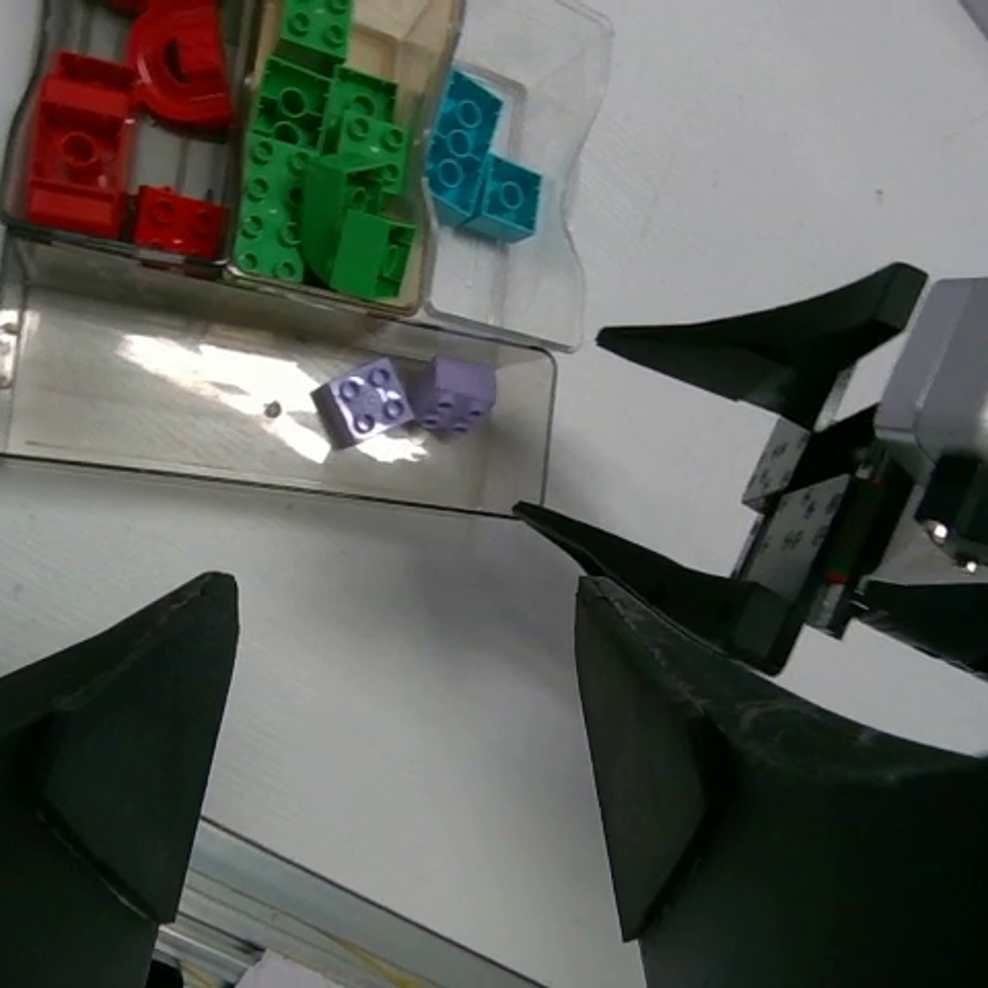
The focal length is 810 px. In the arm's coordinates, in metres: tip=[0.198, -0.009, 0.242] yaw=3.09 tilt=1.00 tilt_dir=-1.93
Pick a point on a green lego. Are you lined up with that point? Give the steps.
Green lego: pixel (303, 46)
Where the gripper would land if it went straight down: (199, 558)
Offset right in the image ≈ 0.036 m
Offset up in the image ≈ 0.230 m
Image right, in the arm's axes = (cos(yaw), sin(yaw)) = (cos(3.09), sin(3.09)) = (-0.999, 0.052)
Image up, in the arm's axes = (-sin(yaw), cos(yaw)) = (-0.052, -0.999)
Move = offset right × image right + offset up × image up = 0.036 × (-0.999, 0.052) + 0.230 × (-0.052, -0.999) = (-0.048, -0.228) m
New position = tip + move = (0.198, -0.009) + (-0.048, -0.228) = (0.150, -0.237) m
Distance to move = √((-0.048)² + (-0.228)²) = 0.233 m
Lined up (within 0.02 m)? 0.233 ≥ 0.02, so no
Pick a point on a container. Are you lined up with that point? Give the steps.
Container: pixel (540, 52)
Where the gripper would land if it went straight down: (199, 558)
Offset right in the image ≈ 0.166 m
Offset up in the image ≈ 0.265 m
Image right, in the arm's axes = (cos(yaw), sin(yaw)) = (cos(3.09), sin(3.09)) = (-0.999, 0.052)
Image up, in the arm's axes = (-sin(yaw), cos(yaw)) = (-0.052, -0.999)
Move = offset right × image right + offset up × image up = 0.166 × (-0.999, 0.052) + 0.265 × (-0.052, -0.999) = (-0.180, -0.256) m
New position = tip + move = (0.198, -0.009) + (-0.180, -0.256) = (0.018, -0.265) m
Distance to move = √((-0.180)² + (-0.256)²) = 0.313 m
Lined up (within 0.02 m)? 0.313 ≥ 0.02, so no
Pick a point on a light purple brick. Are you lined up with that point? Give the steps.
Light purple brick: pixel (361, 402)
Where the gripper would land if it went straight down: (199, 558)
Offset right in the image ≈ 0.067 m
Offset up in the image ≈ 0.072 m
Image right, in the arm's axes = (cos(yaw), sin(yaw)) = (cos(3.09), sin(3.09)) = (-0.999, 0.052)
Image up, in the arm's axes = (-sin(yaw), cos(yaw)) = (-0.052, -0.999)
Move = offset right × image right + offset up × image up = 0.067 × (-0.999, 0.052) + 0.072 × (-0.052, -0.999) = (-0.071, -0.068) m
New position = tip + move = (0.198, -0.009) + (-0.071, -0.068) = (0.127, -0.077) m
Distance to move = √((-0.071)² + (-0.068)²) = 0.098 m
Lined up (within 0.02 m)? 0.098 ≥ 0.02, so no
